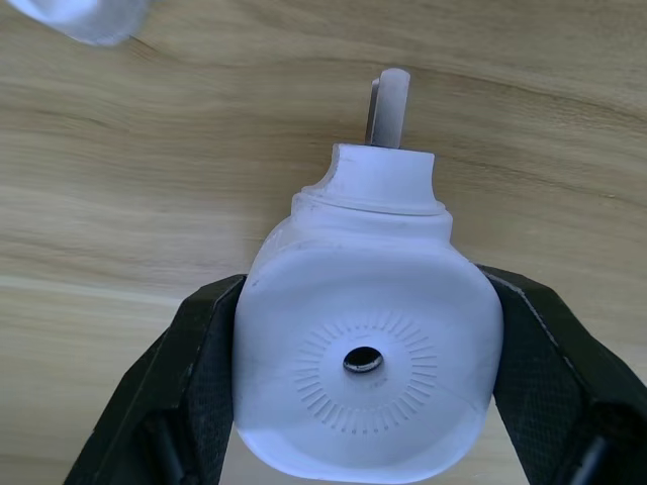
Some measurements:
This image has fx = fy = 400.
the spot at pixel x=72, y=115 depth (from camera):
3.9 inches
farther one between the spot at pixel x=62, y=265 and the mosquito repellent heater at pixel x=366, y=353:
The spot at pixel x=62, y=265
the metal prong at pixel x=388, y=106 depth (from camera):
3.5 inches
